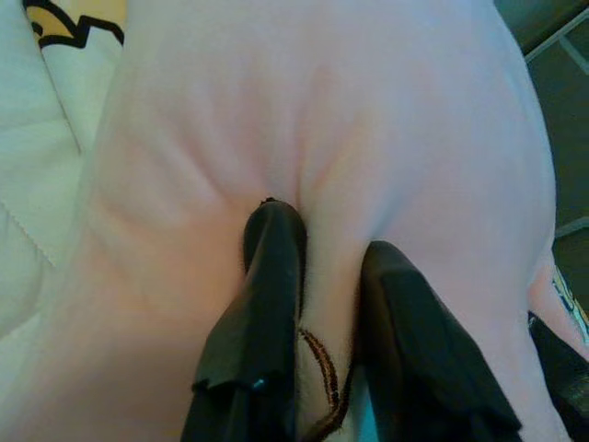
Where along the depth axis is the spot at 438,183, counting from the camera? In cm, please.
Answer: Approximately 11.3 centimetres.
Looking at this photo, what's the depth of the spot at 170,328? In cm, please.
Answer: Its depth is about 9.2 centimetres.
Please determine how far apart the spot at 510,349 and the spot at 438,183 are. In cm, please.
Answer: Looks like 5.8 centimetres.
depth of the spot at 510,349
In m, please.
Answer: 0.120 metres.
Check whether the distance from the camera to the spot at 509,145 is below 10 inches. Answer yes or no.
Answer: yes
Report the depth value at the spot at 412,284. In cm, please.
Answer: The spot at 412,284 sits about 7.1 centimetres away.
